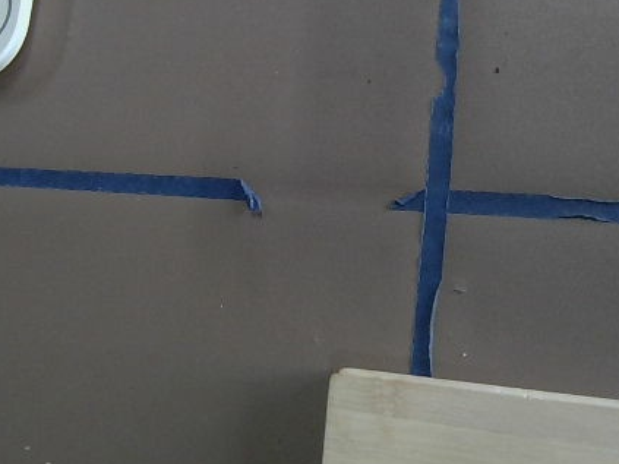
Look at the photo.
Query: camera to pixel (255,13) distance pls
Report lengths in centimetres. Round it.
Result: 32 centimetres
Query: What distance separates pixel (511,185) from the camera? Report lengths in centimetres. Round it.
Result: 29 centimetres
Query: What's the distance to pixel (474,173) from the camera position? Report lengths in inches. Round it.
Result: 11 inches
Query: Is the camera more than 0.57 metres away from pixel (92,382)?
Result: No
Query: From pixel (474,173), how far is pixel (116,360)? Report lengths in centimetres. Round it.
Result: 19 centimetres
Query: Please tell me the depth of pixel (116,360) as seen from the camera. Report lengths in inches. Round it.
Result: 13 inches
